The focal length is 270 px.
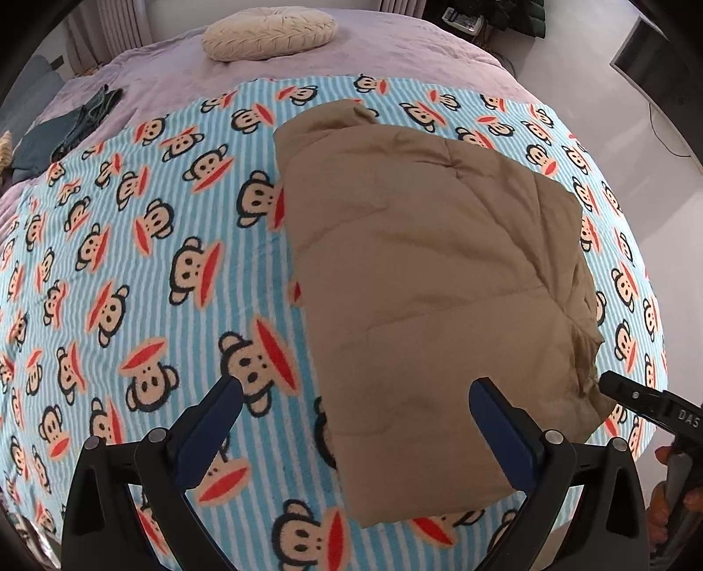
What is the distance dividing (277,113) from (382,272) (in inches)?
14.20

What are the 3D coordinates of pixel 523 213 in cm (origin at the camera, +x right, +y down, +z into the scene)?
(12.6, -6.5, 16.6)

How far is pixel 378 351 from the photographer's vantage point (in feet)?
0.50

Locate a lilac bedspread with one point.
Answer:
(395,57)

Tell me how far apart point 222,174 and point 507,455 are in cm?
38.8

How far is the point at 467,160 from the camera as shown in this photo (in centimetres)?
18.7

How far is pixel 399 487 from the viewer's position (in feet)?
0.44

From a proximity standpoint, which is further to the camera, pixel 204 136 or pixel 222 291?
pixel 204 136

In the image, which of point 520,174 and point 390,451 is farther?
point 520,174

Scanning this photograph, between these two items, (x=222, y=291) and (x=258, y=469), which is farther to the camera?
(x=222, y=291)

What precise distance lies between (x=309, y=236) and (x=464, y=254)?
0.345 feet

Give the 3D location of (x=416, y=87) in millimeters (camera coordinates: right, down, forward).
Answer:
(127, -433, 415)

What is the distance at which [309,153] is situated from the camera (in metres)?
0.21

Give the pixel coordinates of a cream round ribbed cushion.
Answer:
(268, 34)

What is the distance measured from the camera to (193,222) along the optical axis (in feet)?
0.91

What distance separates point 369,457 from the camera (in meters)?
0.14

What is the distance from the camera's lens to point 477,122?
0.39m

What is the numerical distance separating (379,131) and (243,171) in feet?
0.63

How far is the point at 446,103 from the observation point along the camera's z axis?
0.41 m
